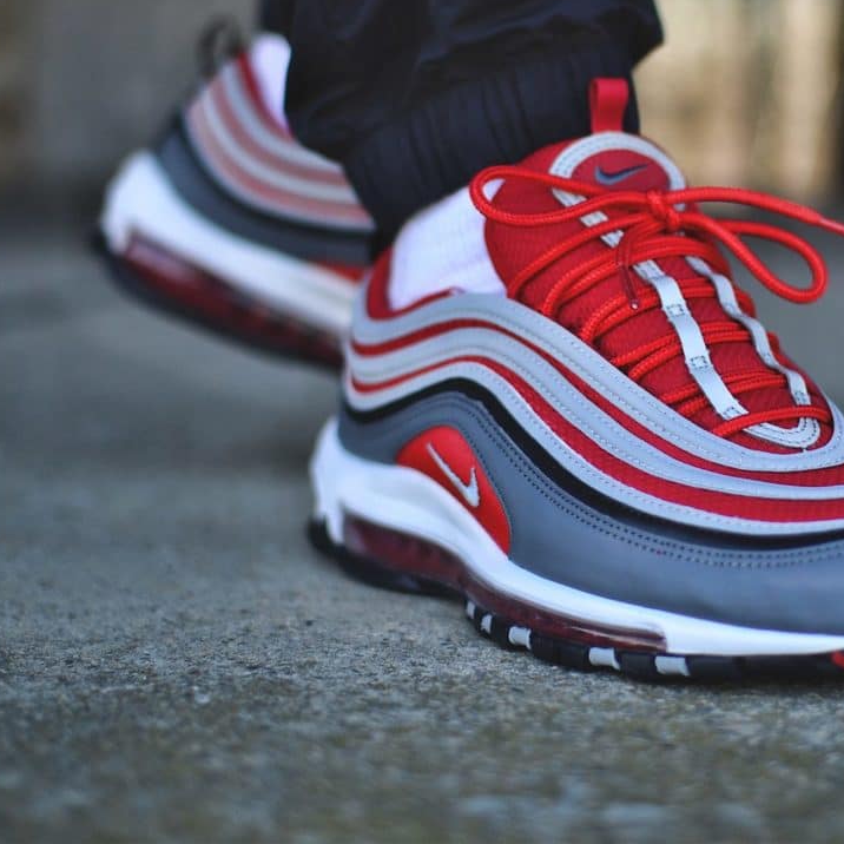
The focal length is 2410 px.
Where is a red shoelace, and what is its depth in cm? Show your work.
Pixel: (663, 242)
Opposite edges: (470, 196), (830, 417)
Apparent span = √((830 - 470)² + (417 - 196)²) = 422 px
True span ≈ 14.8 cm
Depth = focal length × true span / apparent span = 2410 × 14.8 / 422 = 84.5 cm
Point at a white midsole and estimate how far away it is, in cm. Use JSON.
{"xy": [508, 579], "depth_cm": 80.5}
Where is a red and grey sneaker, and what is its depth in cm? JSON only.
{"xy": [622, 439], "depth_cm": 80.2}
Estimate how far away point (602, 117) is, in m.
0.879
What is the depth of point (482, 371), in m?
0.854
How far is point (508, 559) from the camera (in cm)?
81.1
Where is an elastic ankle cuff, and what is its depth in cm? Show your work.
Pixel: (475, 133)
Opposite edges: (357, 192), (624, 57)
Apparent span = √((624 - 357)² + (192 - 57)²) = 299 px
True span ≈ 11.1 cm
Depth = focal length × true span / apparent span = 2410 × 11.1 / 299 = 89.5 cm
